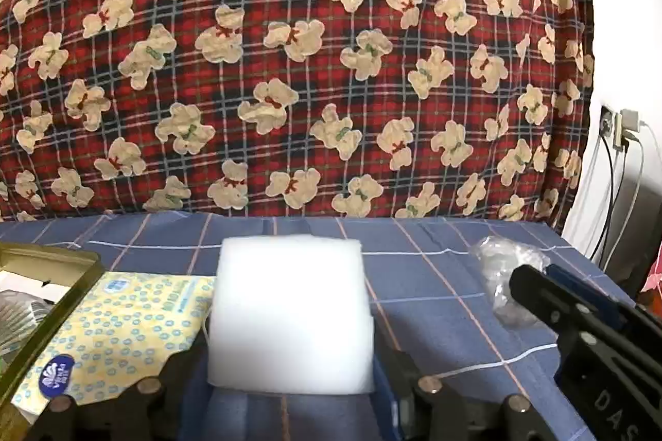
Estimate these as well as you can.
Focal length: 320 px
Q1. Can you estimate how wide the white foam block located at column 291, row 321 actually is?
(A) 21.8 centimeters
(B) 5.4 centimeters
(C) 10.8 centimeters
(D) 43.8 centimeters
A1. B

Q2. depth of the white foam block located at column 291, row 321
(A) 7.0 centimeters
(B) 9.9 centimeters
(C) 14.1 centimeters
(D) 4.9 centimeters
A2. B

